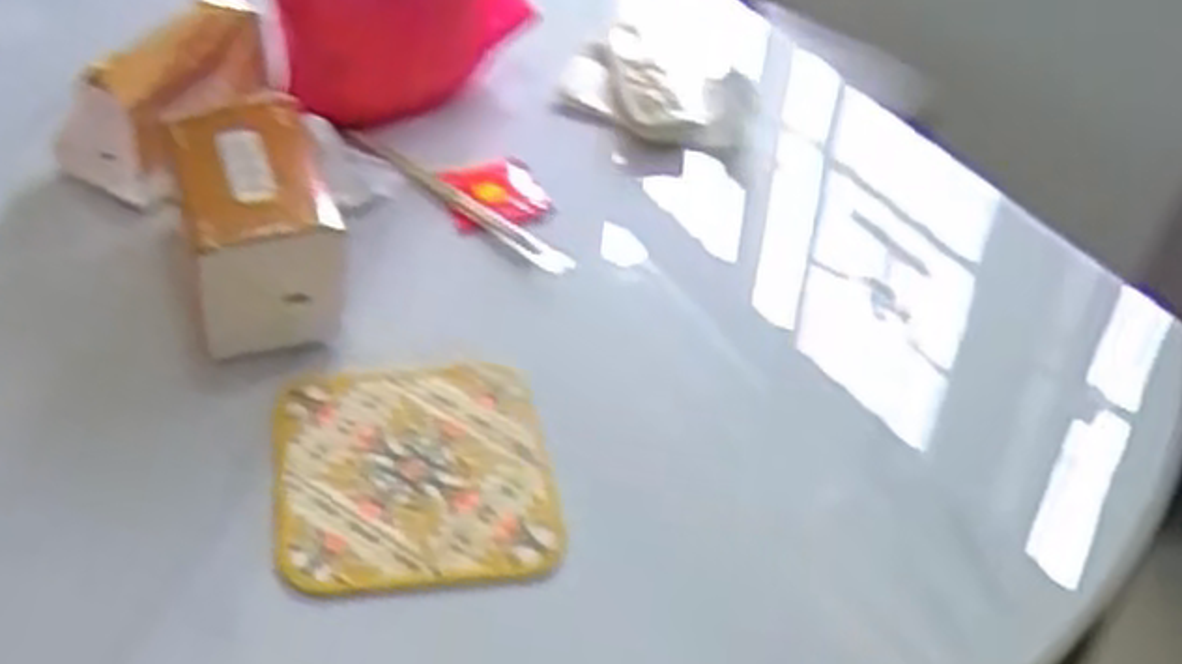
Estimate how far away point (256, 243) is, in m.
0.825
